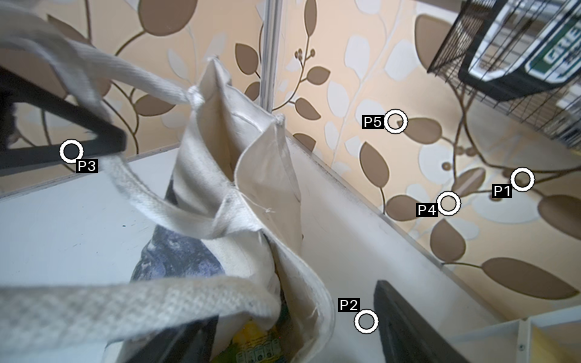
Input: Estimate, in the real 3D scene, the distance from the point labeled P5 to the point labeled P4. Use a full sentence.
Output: The segment joining the point labeled P5 and the point labeled P4 has a length of 19.2cm.
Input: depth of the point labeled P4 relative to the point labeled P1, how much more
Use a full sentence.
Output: In this image, the point labeled P4 is behind the point labeled P1 by roughly 9.2cm.
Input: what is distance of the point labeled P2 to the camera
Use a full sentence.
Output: The estimated depth of the point labeled P2 from the camera is 35.1cm.
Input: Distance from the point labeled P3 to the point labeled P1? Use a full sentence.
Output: As the crow flies, the point labeled P1 to the point labeled P3 is 54.7cm.
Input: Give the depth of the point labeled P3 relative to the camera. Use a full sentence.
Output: The point labeled P3 appears at a camera distance of 13.1cm.
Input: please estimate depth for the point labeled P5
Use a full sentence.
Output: In this image, the depth of the point labeled P5 is roughly 44.3cm.
